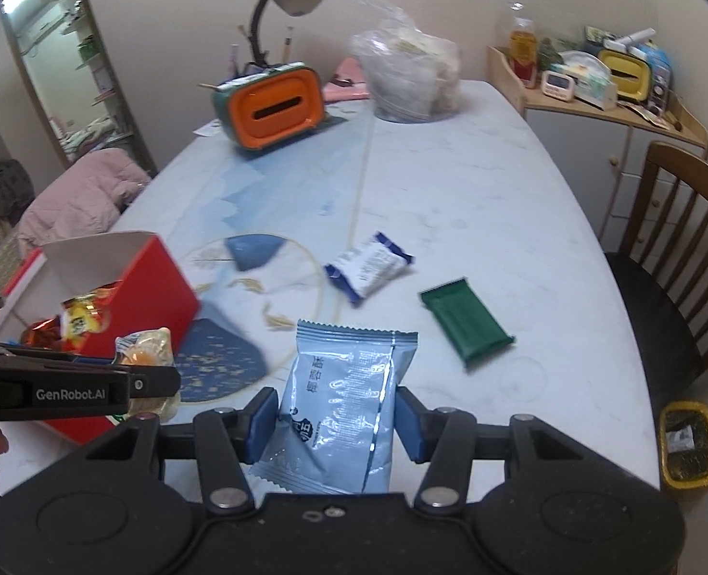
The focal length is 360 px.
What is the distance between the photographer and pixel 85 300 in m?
0.331

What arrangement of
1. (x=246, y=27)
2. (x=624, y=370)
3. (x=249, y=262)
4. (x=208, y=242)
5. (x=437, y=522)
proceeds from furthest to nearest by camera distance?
(x=246, y=27) > (x=208, y=242) > (x=249, y=262) > (x=624, y=370) > (x=437, y=522)

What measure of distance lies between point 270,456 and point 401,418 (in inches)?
2.12

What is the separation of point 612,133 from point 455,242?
634 mm

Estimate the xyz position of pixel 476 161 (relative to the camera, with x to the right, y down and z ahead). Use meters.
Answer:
(0.196, -0.203, 0.526)

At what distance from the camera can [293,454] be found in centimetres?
12.7

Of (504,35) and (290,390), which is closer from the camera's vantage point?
(290,390)

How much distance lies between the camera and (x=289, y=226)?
46.6 centimetres

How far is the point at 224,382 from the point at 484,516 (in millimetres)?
307

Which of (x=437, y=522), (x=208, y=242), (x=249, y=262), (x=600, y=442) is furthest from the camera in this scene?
(x=208, y=242)

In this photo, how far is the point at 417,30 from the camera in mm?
609

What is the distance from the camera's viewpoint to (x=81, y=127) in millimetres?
3028

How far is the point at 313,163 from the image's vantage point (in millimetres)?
587

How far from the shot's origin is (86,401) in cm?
11.2

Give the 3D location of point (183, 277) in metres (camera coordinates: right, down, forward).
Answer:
(-0.182, -0.013, 0.354)

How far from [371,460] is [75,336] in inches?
15.02

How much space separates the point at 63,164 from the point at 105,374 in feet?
7.815

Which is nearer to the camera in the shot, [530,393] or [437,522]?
[437,522]

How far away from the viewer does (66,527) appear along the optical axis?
1.32 inches

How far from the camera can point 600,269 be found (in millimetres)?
342

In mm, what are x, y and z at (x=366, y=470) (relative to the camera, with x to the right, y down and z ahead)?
(5, 68, 121)

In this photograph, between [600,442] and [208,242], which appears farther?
[208,242]

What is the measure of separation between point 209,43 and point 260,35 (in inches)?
7.02
